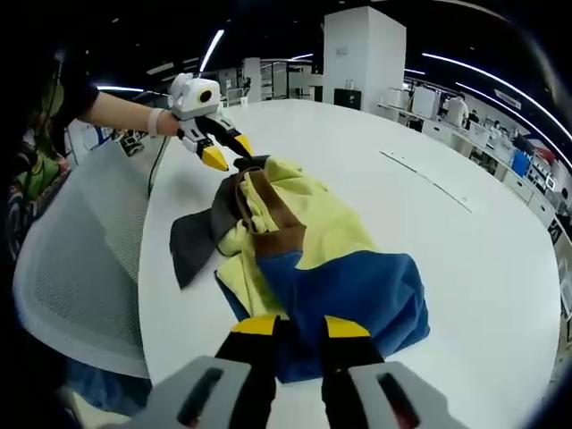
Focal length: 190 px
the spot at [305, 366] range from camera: 0.113 m
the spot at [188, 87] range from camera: 0.196 m
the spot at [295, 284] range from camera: 0.137 m
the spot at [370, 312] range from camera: 0.119 m
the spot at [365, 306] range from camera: 0.121 m
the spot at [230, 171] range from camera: 0.358 m
